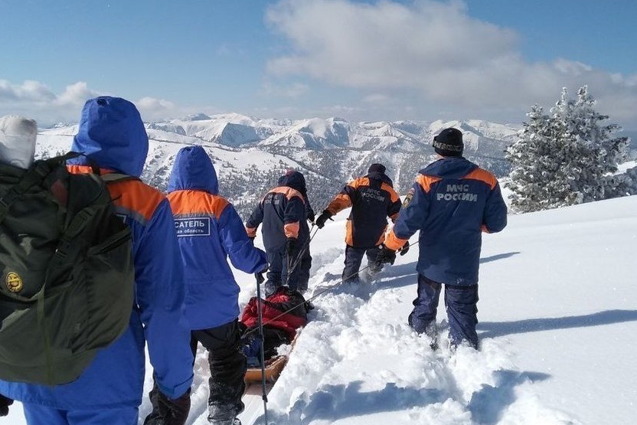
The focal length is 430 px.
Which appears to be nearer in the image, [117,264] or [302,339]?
[117,264]

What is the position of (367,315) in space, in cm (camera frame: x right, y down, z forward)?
(66, 140, 595)

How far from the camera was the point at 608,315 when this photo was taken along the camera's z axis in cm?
471

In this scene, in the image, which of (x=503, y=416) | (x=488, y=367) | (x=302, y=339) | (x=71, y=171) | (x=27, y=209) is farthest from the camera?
(x=302, y=339)

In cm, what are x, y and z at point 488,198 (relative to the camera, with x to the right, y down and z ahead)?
(180, -15, 464)

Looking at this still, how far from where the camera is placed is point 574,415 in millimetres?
3057

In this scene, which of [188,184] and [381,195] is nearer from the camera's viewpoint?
[188,184]

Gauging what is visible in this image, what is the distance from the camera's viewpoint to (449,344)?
181 inches

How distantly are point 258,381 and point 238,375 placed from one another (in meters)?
0.79

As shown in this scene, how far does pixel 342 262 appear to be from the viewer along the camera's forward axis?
1011 centimetres

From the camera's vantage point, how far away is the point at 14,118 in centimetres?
170

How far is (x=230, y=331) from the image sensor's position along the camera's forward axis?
3843 millimetres

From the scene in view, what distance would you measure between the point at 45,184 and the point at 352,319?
4771mm

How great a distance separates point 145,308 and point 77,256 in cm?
62

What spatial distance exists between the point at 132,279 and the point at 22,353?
506 mm

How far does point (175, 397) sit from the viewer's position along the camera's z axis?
252 cm

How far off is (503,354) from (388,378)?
3.63 ft

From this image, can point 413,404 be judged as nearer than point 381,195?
Yes

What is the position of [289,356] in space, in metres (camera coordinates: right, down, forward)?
(-0.33, 1.57, 4.72)

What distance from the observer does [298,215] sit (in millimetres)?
7041

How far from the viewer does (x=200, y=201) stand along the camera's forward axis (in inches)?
147

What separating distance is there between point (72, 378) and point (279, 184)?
5.49 meters

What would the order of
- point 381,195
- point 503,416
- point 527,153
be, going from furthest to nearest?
point 527,153
point 381,195
point 503,416
